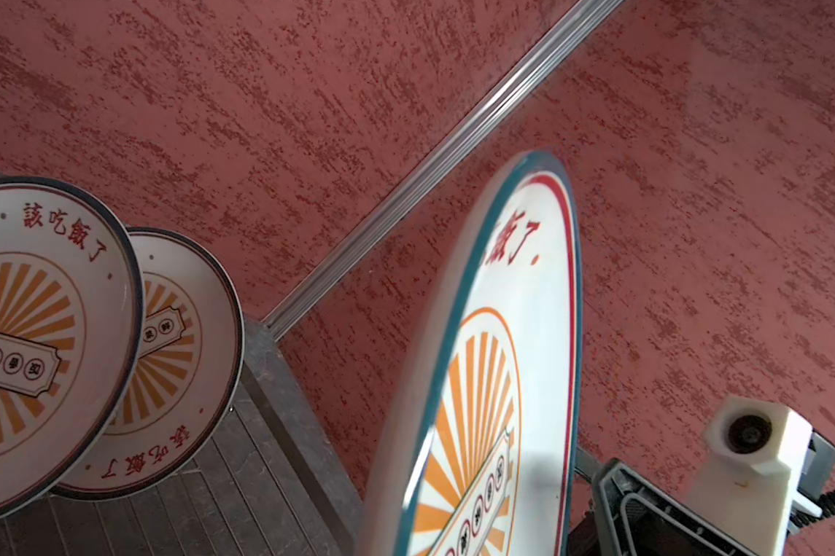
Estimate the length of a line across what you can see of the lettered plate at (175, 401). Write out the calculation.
Physical span ≈ 16.3 cm
Edge pixels: (128, 494), (200, 246)
Apparent span = √((200 − 128)² + (494 − 246)²) = 258 px
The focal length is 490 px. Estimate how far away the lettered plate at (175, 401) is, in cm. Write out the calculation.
Distance from the camera = focal length × physical span ÷ apparent span = 490 × 16.3 ÷ 258 = 31.0 cm
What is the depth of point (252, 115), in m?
0.594
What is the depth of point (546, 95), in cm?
79.5
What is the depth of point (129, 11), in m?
0.447
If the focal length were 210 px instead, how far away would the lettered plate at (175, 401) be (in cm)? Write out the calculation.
Distance from the camera = focal length × physical span ÷ apparent span = 210 × 16.3 ÷ 258 = 13.3 cm
